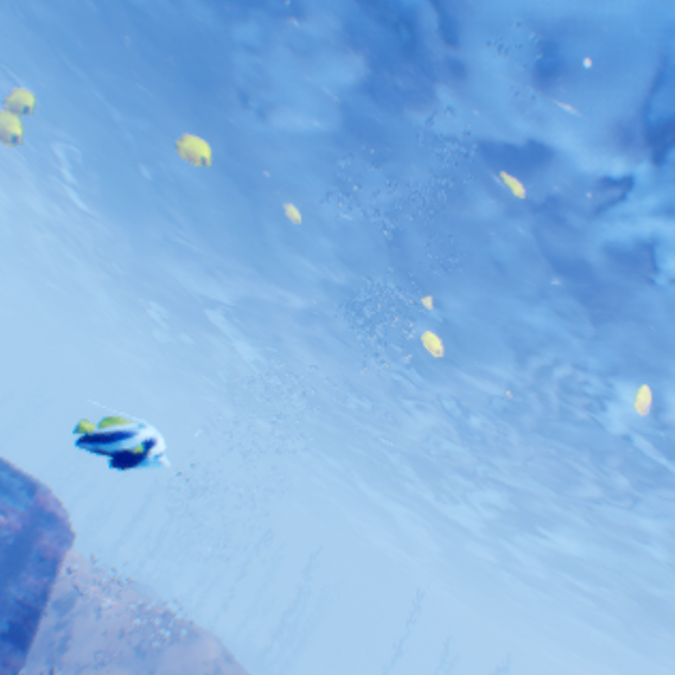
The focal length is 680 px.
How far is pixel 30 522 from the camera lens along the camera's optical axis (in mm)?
8851

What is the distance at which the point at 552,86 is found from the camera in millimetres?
10417

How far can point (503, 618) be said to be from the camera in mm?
60701

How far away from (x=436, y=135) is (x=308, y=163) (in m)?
4.34

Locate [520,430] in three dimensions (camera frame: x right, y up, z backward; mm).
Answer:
(6176, -3108, -22505)

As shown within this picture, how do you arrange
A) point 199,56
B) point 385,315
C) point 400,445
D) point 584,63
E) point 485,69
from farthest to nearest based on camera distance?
point 400,445 > point 385,315 > point 199,56 > point 485,69 > point 584,63

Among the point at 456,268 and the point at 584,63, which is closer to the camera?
the point at 584,63

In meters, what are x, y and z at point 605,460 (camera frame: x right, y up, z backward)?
(8.33, -3.79, -20.56)

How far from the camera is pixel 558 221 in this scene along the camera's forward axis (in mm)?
12873

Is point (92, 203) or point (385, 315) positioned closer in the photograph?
point (385, 315)

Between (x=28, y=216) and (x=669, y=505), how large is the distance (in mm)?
32694

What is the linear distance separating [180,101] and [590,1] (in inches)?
448

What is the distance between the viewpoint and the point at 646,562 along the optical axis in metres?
26.3

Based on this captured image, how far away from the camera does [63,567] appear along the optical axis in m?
10.7

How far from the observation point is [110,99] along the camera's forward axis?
64.8 ft

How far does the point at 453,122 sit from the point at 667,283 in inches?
198

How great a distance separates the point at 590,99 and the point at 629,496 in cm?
1573

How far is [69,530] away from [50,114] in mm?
18176

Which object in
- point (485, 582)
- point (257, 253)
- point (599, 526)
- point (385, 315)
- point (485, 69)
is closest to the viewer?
point (485, 69)

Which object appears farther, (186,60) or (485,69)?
(186,60)

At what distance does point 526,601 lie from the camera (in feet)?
156

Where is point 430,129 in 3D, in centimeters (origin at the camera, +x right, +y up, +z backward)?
(180, 396, -1289)

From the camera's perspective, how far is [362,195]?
16.2 m
